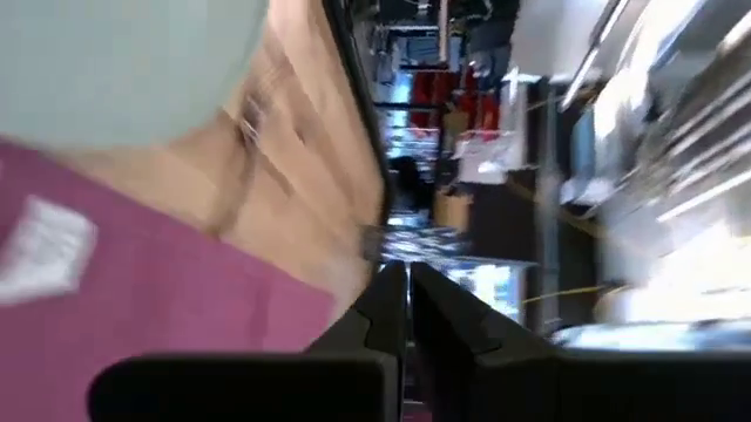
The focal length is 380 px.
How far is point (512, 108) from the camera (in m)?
4.136
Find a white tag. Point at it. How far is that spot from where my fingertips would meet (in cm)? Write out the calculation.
Where the fingertips would meet: pixel (413, 280), depth ≈ 11.0 cm
White tag: pixel (48, 245), depth ≈ 13.0 cm
Ahead = object depth - fingertip depth = 13.0 - 11.0 = 2.0 cm
Right of the fingertips ≈ -12.5 cm
Down from the fingertips ≈ -0.8 cm
Total distance = √(ahead² + right² + down²) = √(2.0² + (-12.5)² + (-0.8)²) = 12.7 cm
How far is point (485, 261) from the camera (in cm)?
412.8
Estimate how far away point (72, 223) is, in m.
0.138
